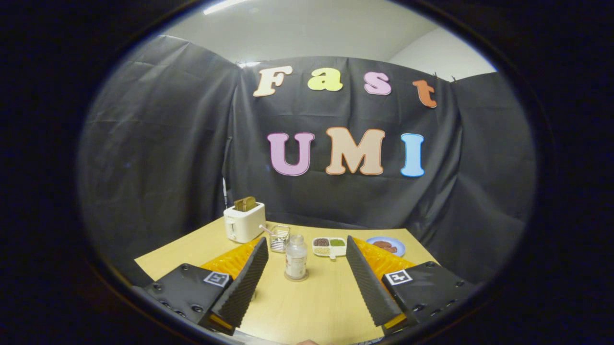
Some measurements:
Q: Is a bottle visible? Reply YES or NO.
A: YES
Q: divided dish visible? Reply YES or NO.
A: YES
Q: How long would a straight line from pixel x=218, y=94 to pixel x=289, y=61 be? (Unit: centimeters)
A: 61.3cm
Q: Locate a plate and estimate the distance from the camera (centimeters).
A: x=386, y=246, 57.8cm
Q: dist pixel x=263, y=209 to pixel x=323, y=63? (Unit: centimeters)
A: 117.9cm
Q: Camera-to-toaster @ x=244, y=221 range? (Unit: centimeters)
A: 57.3cm
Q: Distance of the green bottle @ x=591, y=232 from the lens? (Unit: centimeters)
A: green bottle not visible
